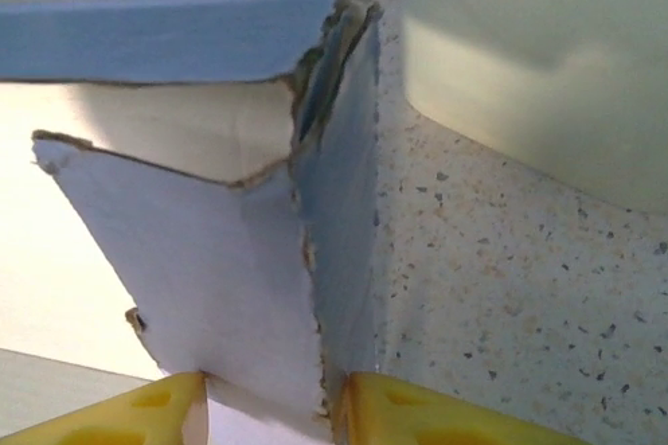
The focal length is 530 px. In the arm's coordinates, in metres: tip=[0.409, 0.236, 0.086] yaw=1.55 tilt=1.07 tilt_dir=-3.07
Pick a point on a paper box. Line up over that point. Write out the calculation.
Paper box: pixel (202, 128)
Spot straight below the gripper: (275, 399)
Offset right in the image: about 0.001 m
Offset up in the image: about 0.015 m
Image right, in the arm's axes = (cos(yaw), sin(yaw)) = (cos(1.55), sin(1.55)) = (0.021, 1.000)
Image up, in the arm's axes = (-sin(yaw), cos(yaw)) = (-1.000, 0.021)
Move = offset right * image right + offset up * image up = 0.001 * (0.021, 1.000) + 0.015 * (-1.000, 0.021) = (-0.015, 0.001) m
Goal = tip + move = (0.409, 0.236) + (-0.015, 0.001) = (0.394, 0.237) m
Length of the move = sqrt((-0.015)^2 + 0.001^2) = 0.015 m
Lined up already (within 0.02 m)? 0.015 < 0.02, so yes
